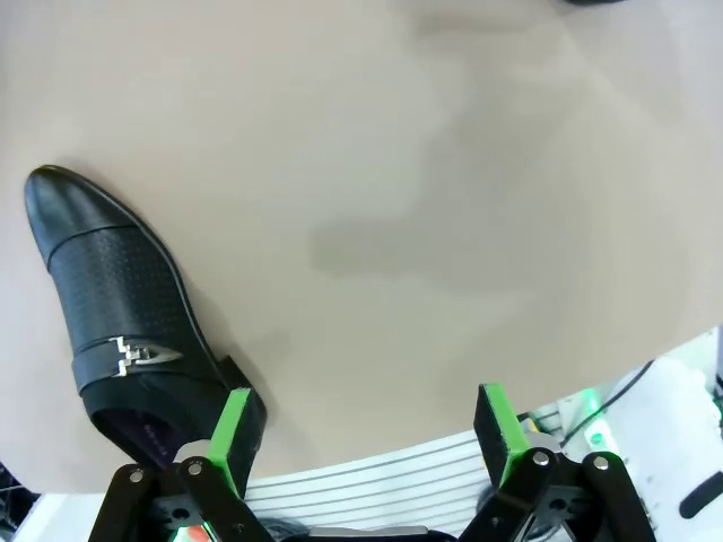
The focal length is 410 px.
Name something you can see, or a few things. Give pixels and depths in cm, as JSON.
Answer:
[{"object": "buckled black shoe", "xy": [112, 305], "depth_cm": 22.1}]

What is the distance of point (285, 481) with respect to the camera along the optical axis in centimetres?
56.6

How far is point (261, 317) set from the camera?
28.0cm

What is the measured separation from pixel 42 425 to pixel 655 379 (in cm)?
76.0

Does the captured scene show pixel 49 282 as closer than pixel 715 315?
No

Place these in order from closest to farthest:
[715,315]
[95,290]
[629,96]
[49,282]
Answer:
[629,96] → [95,290] → [715,315] → [49,282]

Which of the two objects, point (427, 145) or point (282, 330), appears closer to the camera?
point (427, 145)

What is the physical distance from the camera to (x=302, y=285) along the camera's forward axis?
0.875ft

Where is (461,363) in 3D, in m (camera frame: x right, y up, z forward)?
(0.070, -0.059, 0.279)

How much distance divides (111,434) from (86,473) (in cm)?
31.5

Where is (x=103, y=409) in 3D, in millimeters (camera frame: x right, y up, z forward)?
(-160, -81, 210)

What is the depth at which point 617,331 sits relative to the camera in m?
0.26

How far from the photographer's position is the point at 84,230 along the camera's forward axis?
224 millimetres

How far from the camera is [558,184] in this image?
0.22m

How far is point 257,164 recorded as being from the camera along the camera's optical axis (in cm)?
23.6

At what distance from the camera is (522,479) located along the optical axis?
0.271ft

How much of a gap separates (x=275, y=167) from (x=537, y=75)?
0.16m

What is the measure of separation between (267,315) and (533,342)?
18.7 cm
